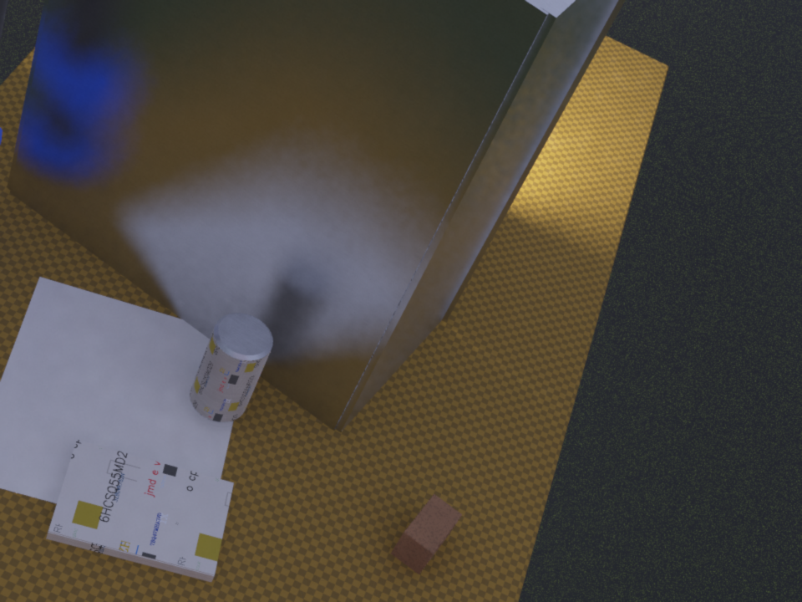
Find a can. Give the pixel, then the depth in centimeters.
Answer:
[230, 367], 156.2 centimeters

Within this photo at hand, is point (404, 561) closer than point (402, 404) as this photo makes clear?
Yes

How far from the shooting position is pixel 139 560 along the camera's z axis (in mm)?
1484

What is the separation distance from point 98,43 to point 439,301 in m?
0.495

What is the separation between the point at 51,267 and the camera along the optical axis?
1.702 metres

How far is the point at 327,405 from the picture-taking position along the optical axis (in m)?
1.667

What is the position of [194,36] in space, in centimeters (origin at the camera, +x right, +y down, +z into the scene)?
(-20.9, -26.7, 147.1)

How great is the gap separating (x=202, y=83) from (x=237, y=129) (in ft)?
0.193

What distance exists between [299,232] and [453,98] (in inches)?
10.82

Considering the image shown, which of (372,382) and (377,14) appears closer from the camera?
(377,14)

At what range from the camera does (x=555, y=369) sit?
6.138 feet

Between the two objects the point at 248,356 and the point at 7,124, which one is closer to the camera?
the point at 248,356

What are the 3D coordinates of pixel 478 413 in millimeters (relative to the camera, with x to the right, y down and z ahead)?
(94, 137, 1778)

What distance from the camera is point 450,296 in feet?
5.872

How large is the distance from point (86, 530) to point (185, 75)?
0.477m

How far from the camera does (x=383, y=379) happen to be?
67.70 inches

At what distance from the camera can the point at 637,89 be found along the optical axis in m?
2.351

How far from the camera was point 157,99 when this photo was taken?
1544 millimetres
